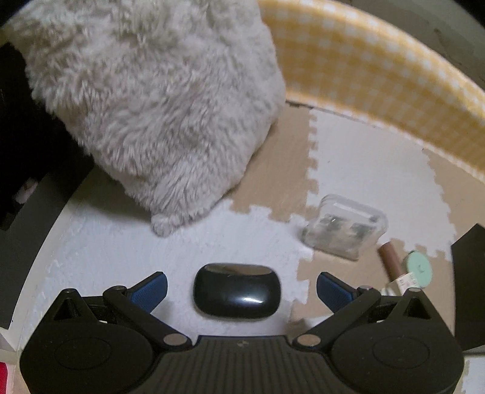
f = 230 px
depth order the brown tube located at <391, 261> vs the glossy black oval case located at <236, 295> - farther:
brown tube
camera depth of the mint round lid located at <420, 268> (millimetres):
219
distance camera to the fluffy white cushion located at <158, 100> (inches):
5.9
